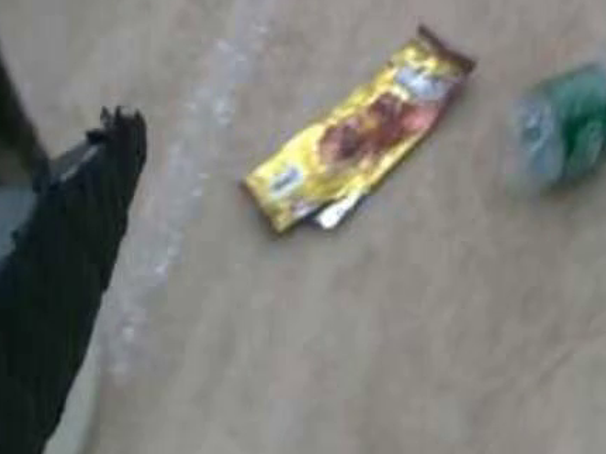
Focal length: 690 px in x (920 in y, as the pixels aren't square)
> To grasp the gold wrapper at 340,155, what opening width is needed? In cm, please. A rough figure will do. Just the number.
7
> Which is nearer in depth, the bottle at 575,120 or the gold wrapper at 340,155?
bottle
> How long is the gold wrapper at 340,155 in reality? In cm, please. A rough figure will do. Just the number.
21
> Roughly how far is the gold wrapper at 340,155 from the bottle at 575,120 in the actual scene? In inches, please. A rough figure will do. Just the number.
8
